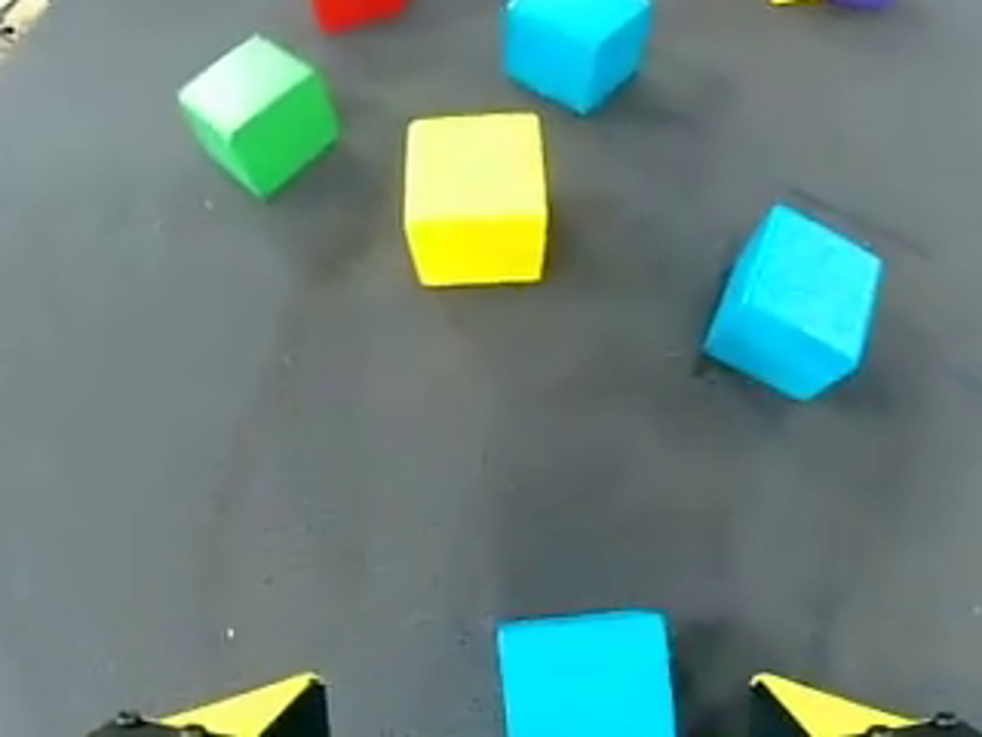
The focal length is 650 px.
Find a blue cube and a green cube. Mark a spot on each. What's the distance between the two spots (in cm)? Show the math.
Blue cube: at (590, 701), depth ≈ 10.8 cm
Green cube: at (256, 109), depth ≈ 13.2 cm
Difference across the image ≈ 15.3 cm
Depth difference = 13.2 - 10.8 = 2.4 cm
Total distance = √(difference across the image² + depth difference²) = √(15.3² + 2.4²) = 15.5 cm
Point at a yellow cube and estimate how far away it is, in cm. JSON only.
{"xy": [474, 170], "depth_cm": 13.0}
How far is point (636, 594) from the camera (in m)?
0.14
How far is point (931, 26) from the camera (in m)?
0.20
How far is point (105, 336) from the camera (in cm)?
14.7
